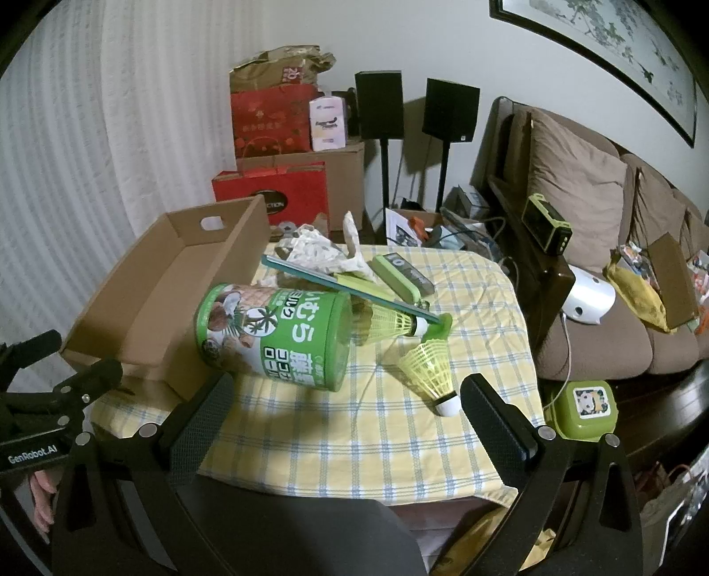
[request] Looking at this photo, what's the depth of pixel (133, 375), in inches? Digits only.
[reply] 7.5
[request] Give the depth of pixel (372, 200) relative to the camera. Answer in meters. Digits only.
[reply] 1.152
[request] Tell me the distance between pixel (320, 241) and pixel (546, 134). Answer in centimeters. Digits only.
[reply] 89.3
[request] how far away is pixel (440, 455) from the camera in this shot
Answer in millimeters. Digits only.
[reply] 223
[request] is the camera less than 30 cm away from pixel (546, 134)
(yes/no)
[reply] no
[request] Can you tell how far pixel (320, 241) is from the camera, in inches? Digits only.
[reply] 13.9
